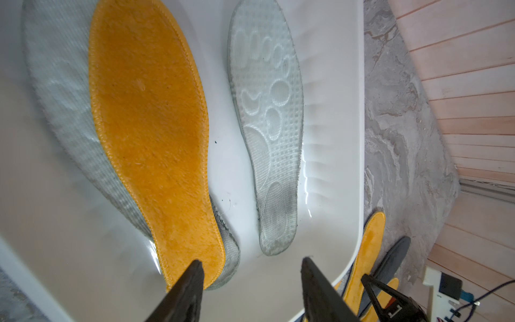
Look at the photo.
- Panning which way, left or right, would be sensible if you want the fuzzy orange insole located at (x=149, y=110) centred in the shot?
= left
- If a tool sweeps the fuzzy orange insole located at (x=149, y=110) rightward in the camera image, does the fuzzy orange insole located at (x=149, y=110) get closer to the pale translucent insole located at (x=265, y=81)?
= yes
